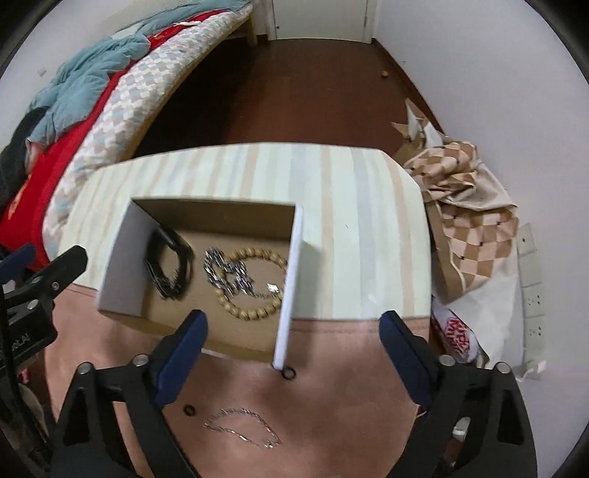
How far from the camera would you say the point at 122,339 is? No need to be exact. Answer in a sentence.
The picture puts the point at 122,339 at a depth of 20 cm.
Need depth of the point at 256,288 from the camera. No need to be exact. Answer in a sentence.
Looking through the camera, the point at 256,288 is about 22 cm away.
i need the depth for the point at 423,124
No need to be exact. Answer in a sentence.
Along the camera's viewing axis, the point at 423,124 is 58 cm out.
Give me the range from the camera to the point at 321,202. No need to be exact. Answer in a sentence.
The distance between the camera and the point at 321,202 comes out to 25 cm.
